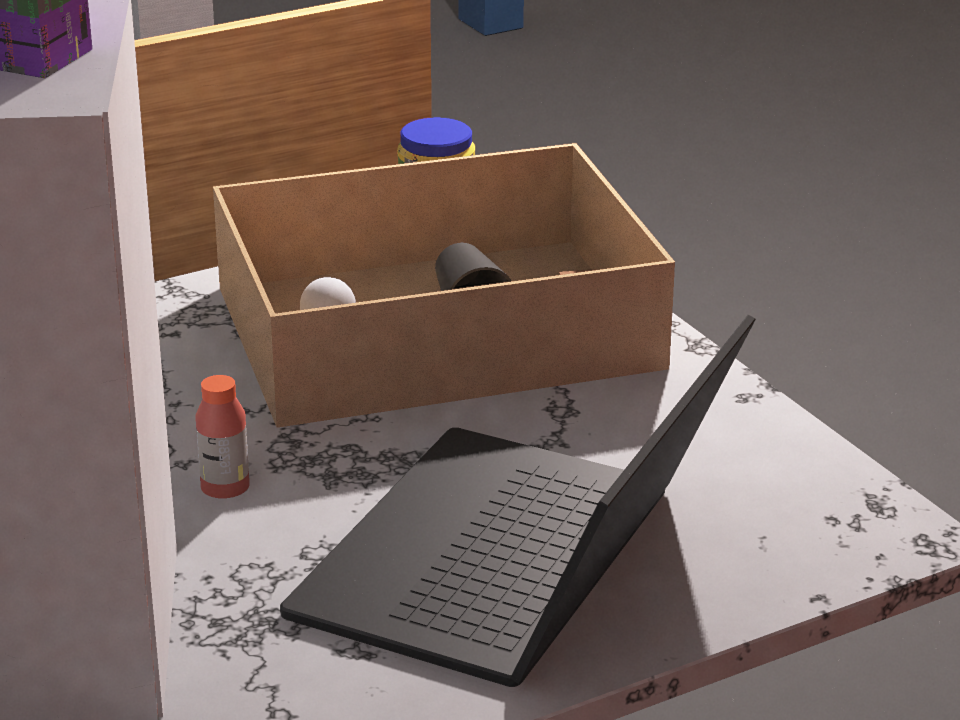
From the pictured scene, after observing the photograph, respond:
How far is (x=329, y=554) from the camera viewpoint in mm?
1827

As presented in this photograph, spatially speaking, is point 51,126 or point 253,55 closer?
point 51,126

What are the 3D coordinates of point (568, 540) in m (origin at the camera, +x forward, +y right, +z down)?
(1.844, 0.077, 0.156)

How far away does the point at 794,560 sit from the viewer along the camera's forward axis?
1.840 m

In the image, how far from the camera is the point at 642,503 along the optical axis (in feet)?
5.896

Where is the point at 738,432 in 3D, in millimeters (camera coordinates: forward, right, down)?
(2026, 246, 69)

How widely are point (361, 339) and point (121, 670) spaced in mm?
495

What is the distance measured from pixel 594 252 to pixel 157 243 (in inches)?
22.12

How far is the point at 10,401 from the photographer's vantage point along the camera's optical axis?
59.03 inches

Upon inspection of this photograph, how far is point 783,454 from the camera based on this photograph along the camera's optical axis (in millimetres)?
1991

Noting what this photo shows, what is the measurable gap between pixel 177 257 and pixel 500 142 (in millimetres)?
1835

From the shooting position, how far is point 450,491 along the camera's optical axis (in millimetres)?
1913

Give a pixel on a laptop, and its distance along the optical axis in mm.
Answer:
(494, 543), 1841 mm

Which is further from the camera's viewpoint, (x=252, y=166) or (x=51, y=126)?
(x=252, y=166)

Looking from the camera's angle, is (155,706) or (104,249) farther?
(155,706)

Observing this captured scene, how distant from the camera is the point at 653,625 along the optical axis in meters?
1.758

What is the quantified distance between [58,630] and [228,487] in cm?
34.5

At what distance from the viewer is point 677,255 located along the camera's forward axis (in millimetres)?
3875
